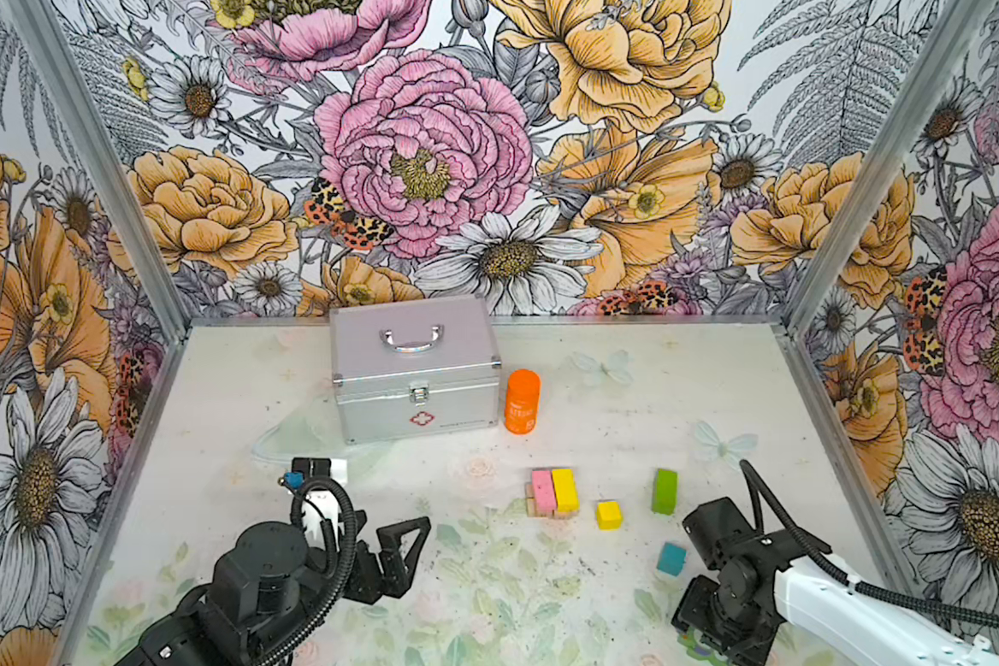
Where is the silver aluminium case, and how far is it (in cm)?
(411, 368), 98.0 cm
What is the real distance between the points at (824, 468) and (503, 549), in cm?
54.1
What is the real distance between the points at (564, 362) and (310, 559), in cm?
68.0
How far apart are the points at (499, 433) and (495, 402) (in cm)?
7.6
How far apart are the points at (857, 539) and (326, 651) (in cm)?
78.5
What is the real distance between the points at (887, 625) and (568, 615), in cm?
43.6
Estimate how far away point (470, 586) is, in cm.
91.2
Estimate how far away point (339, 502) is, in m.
0.539
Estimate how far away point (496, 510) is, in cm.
98.4
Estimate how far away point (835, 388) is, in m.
1.171
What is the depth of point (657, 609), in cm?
88.4
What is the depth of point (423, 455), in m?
1.051
